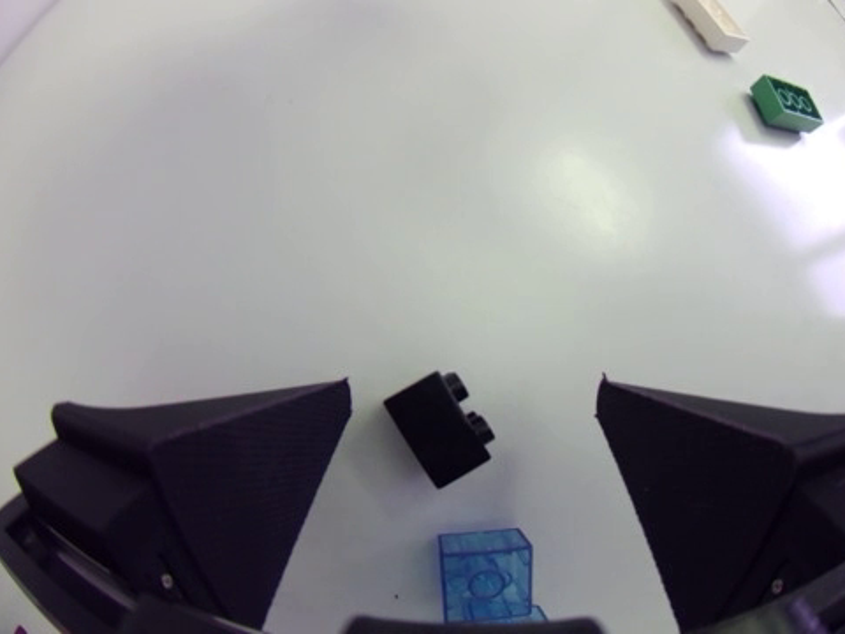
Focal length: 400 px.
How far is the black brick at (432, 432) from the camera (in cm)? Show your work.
Actual size: about 2.0 cm
Edges: (408, 447), (466, 412)
Size in the image = sqrt((466 - 408)^2 + (447 - 412)^2) = 68 px
Distance = focal length * actual size / size in the image = 400 * 2.0 / 68 = 11.8 cm
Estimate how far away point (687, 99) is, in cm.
19.5
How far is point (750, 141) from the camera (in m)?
0.197
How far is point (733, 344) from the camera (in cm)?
16.3
